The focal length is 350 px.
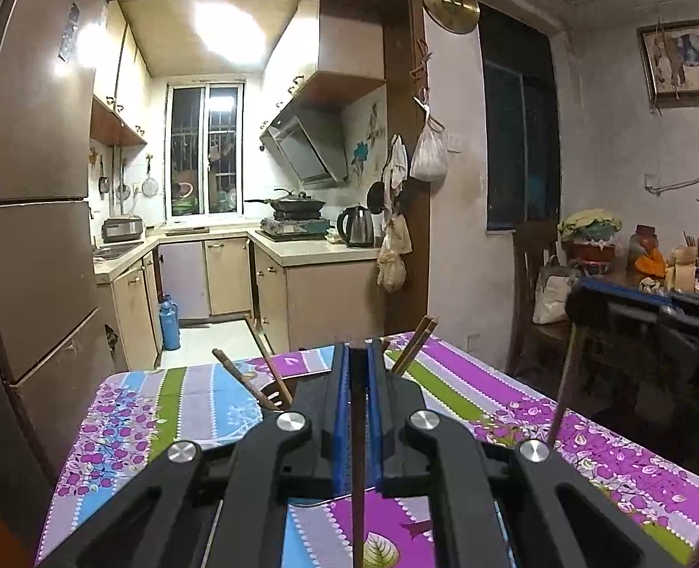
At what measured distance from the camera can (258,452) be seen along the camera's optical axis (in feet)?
0.219

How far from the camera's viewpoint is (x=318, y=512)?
0.333 metres

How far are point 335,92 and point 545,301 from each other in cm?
163.5

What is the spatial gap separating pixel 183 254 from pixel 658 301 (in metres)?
2.993

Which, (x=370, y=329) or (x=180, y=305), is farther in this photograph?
(x=180, y=305)

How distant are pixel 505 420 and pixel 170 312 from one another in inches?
98.36

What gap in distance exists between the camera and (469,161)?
59.03 inches

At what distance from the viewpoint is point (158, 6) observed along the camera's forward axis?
54.62 inches

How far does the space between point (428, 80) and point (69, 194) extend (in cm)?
143.1

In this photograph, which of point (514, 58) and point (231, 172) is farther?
point (231, 172)

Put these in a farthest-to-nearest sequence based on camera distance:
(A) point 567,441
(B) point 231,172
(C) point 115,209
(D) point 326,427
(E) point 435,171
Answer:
(B) point 231,172, (C) point 115,209, (E) point 435,171, (A) point 567,441, (D) point 326,427

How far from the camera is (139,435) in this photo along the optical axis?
439 millimetres

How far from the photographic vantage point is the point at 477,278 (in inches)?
65.42

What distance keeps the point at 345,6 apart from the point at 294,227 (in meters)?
1.321

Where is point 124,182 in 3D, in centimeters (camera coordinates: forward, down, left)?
(268.0, -91.1, 209.2)

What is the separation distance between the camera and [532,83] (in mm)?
1711

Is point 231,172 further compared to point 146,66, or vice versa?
point 231,172

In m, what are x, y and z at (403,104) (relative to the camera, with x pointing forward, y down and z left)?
(1.434, -0.812, -0.242)

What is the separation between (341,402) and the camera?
89mm

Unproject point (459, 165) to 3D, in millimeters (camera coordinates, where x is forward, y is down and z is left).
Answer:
(1479, -538, -497)

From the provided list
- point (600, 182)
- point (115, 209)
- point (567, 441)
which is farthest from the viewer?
point (115, 209)

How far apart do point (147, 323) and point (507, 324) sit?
2134 mm

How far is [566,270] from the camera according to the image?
5.537 ft
